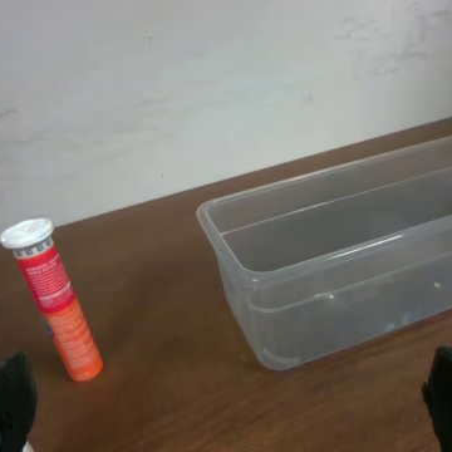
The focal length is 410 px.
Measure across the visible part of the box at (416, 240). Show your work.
Actual span ≈ 15.6 cm
Endpoints: (387, 153), (440, 310)
Span in the image = √((440 − 387)² + (310 − 153)²) = 166 px
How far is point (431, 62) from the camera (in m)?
0.754
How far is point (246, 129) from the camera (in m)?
0.672
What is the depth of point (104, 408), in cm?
30.7
